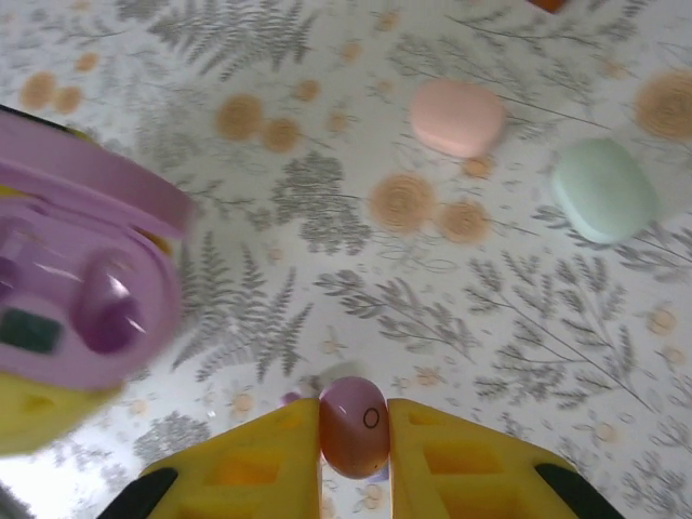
**Question:** With the camera at the origin and axes x forward, y right, z down, what are the coordinates of the purple earbud in cm?
**Answer:** (8.6, 0.1, 3.4)

